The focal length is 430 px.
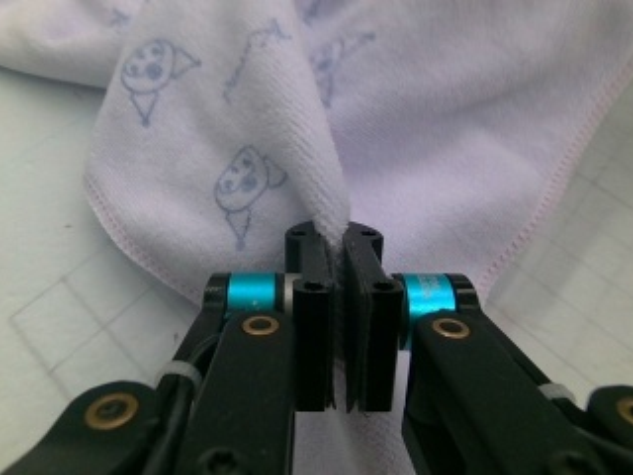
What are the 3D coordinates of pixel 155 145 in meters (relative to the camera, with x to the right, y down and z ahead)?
(-0.052, -0.030, 0.135)

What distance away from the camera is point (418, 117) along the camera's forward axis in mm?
154

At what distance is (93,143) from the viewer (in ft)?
0.465

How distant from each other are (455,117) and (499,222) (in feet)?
0.143

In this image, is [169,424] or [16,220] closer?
[169,424]

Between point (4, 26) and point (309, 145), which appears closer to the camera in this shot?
point (309, 145)

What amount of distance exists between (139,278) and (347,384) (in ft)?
0.282

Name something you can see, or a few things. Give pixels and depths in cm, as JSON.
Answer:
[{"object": "pale lilac towel", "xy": [424, 119], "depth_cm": 15.5}]

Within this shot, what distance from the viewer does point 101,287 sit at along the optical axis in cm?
13.9

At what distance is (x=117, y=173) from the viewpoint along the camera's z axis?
0.135 metres

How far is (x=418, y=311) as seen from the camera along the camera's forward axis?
8.2 cm

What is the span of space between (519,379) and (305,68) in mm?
100

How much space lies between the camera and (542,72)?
0.550ft

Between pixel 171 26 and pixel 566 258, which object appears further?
pixel 566 258

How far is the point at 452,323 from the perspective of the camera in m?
0.074

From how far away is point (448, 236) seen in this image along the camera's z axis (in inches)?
5.43

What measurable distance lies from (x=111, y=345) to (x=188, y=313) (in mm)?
26

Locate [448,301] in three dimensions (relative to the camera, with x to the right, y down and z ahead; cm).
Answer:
(2.5, 1.2, 8.3)
